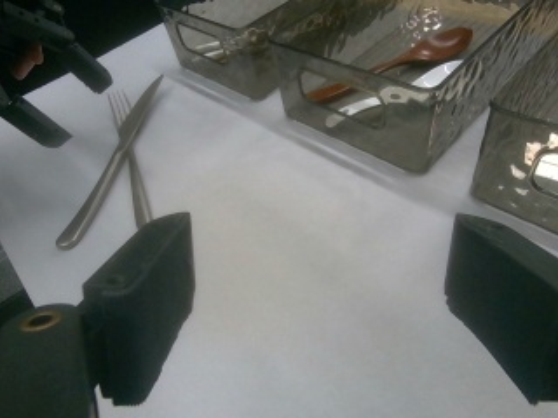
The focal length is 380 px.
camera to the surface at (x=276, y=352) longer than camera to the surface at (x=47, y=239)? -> No
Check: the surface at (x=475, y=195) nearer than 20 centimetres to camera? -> No
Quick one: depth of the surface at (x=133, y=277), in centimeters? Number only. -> 6.8
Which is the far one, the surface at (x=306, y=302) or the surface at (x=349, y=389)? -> surface at (x=306, y=302)
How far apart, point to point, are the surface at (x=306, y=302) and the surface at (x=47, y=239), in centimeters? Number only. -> 22.6
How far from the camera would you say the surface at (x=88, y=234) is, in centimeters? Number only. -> 31.2
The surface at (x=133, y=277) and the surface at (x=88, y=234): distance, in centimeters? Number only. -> 27.7
